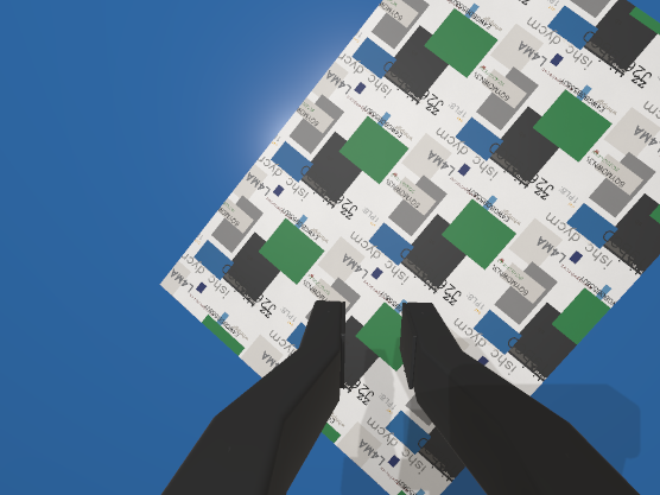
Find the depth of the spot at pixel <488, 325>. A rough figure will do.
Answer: About 217 mm from the camera.
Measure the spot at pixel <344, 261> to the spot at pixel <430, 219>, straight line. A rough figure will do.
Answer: Around 56 mm.
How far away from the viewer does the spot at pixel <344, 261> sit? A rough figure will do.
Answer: Estimated at 232 mm.
